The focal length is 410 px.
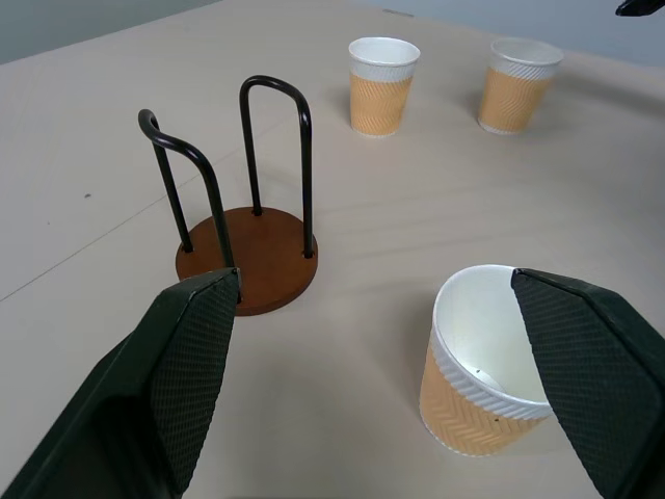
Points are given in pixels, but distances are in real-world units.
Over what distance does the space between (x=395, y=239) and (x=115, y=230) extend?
23.3 cm

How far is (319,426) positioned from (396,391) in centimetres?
5.1

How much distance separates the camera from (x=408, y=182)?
0.39m

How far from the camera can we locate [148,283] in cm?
30.4

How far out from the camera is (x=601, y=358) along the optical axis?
70 mm

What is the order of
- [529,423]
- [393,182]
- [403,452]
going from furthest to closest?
[393,182] → [403,452] → [529,423]

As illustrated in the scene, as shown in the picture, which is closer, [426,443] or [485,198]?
[426,443]

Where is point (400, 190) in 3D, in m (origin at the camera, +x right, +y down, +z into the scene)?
(0.064, -0.057, 0.384)

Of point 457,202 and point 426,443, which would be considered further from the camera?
point 457,202

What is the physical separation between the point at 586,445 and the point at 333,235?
0.898 feet

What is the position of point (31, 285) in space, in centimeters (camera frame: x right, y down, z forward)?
(-22.4, 2.5, 30.2)

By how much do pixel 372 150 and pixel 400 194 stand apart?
0.08 m

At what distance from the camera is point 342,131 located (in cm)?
45.4

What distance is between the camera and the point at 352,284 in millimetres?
304

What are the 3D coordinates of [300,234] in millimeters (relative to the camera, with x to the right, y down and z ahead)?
(-25, -13, 326)

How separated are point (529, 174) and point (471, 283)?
26.2 centimetres

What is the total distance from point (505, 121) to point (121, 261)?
0.41 m

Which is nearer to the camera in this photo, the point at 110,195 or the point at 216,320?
the point at 216,320

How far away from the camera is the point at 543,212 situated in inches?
14.35

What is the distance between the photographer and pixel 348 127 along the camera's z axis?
46.1cm

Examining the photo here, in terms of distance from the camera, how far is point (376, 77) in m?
0.39

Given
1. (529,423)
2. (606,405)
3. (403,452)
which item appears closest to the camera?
(606,405)

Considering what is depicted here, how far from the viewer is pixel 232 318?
0.10 m
